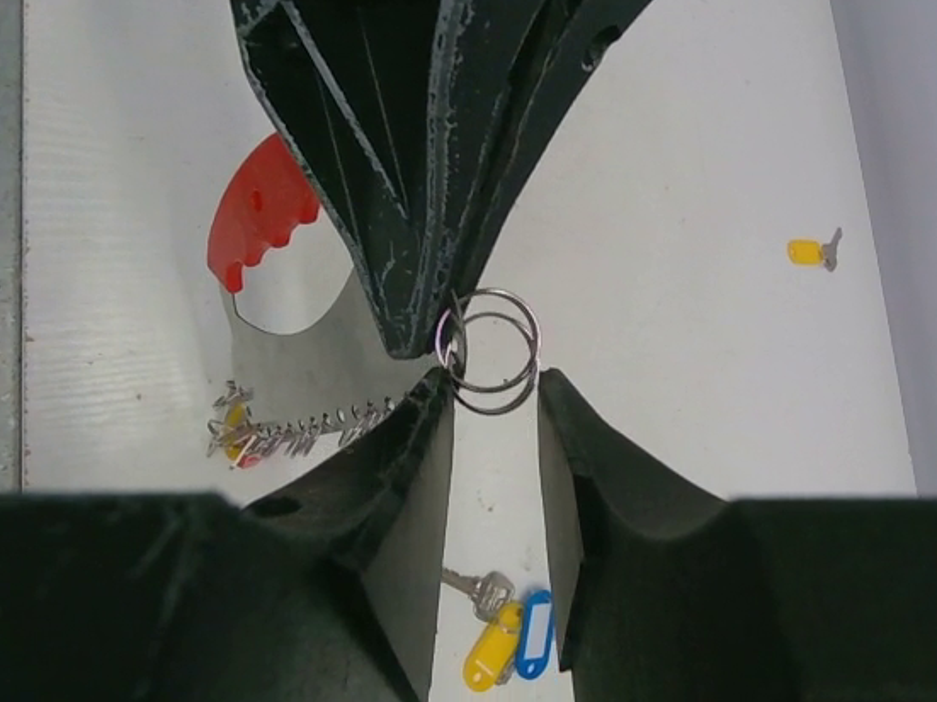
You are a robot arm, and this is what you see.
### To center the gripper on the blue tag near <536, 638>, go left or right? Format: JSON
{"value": "right"}

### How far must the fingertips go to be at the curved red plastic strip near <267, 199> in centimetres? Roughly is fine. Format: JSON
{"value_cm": 10}

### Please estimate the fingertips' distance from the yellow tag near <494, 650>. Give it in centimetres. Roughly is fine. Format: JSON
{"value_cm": 26}

